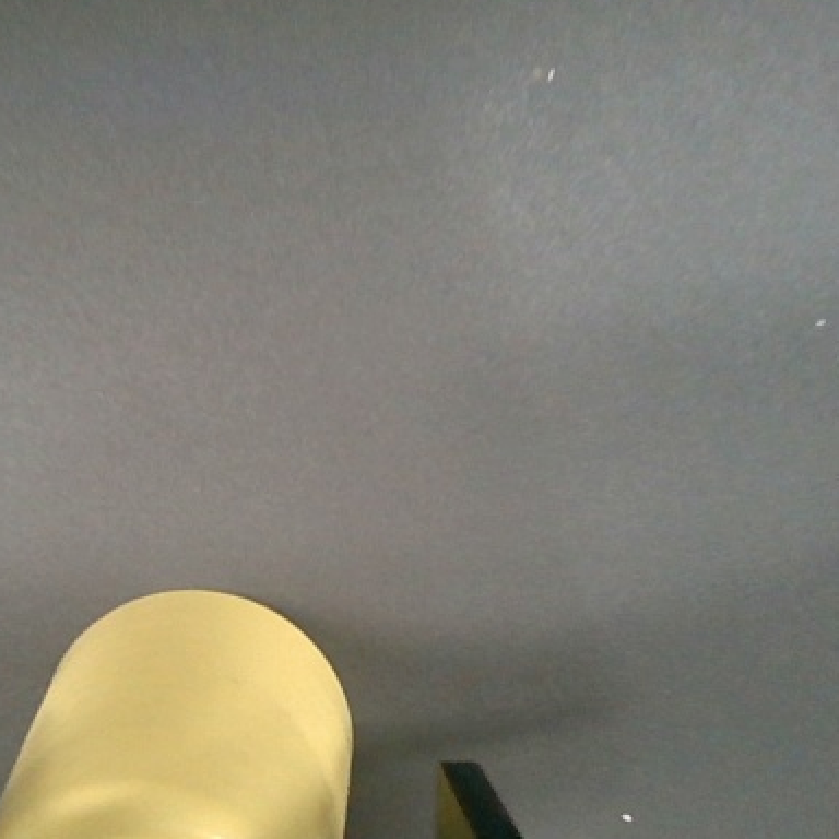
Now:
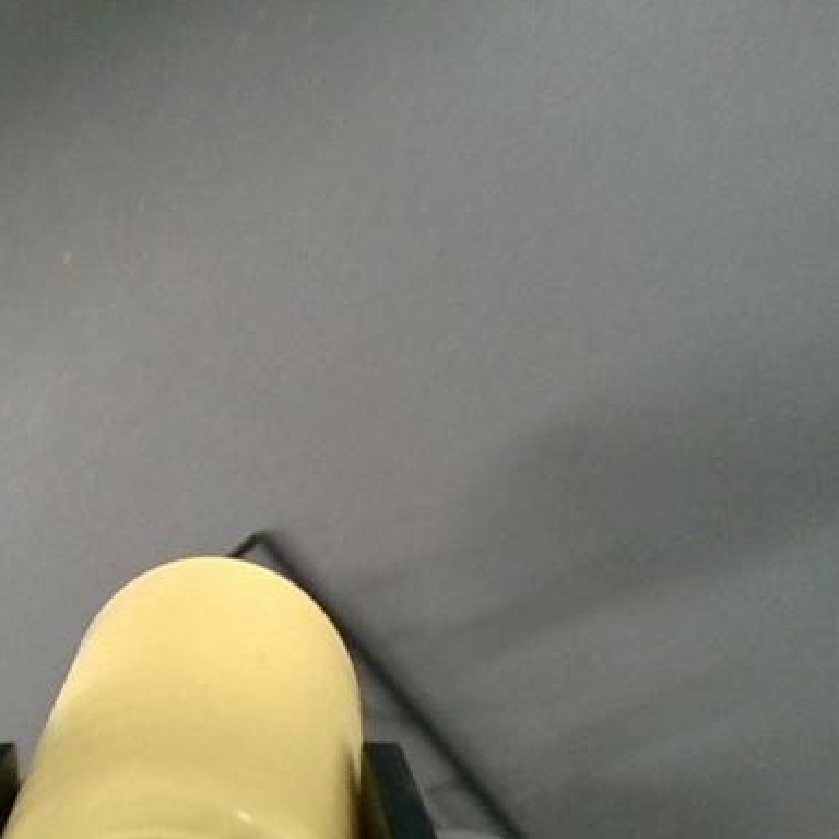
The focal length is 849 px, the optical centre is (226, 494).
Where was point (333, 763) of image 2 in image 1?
moved
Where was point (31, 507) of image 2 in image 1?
out of view
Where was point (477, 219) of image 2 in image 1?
out of view
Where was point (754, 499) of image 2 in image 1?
out of view
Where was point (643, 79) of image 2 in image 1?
[50, 602]
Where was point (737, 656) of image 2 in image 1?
out of view
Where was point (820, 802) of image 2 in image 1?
out of view
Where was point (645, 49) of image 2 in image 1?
[60, 560]
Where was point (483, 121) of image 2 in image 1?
out of view
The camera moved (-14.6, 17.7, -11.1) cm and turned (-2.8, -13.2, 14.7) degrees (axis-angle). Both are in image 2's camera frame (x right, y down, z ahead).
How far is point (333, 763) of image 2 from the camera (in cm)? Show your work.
In image 1: it moved, so can't triangulate
Depth ~ 13.7 cm
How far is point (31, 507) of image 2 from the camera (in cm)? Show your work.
In image 1: out of view, so can't triangulate
Depth ~ 41.3 cm
